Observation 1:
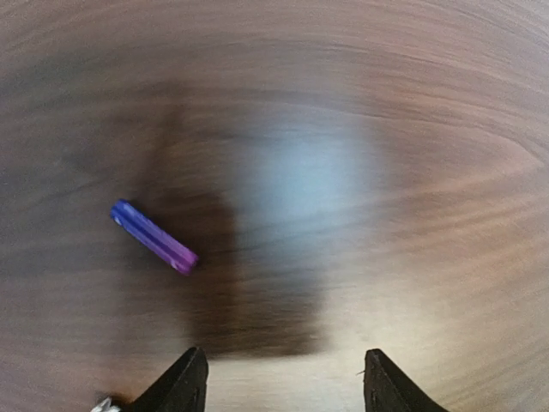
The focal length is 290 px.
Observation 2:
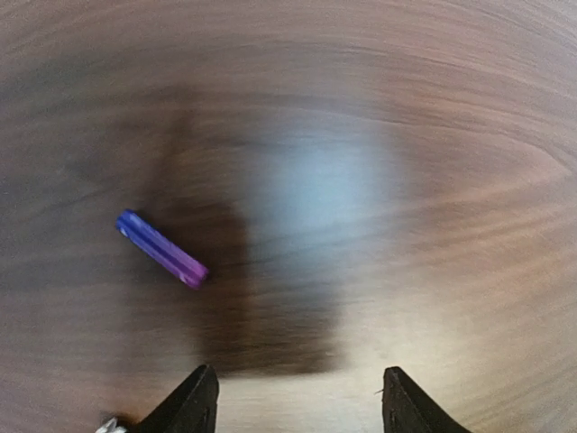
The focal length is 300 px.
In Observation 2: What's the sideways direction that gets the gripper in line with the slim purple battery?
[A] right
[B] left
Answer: B
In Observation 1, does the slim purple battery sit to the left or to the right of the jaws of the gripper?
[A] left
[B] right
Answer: A
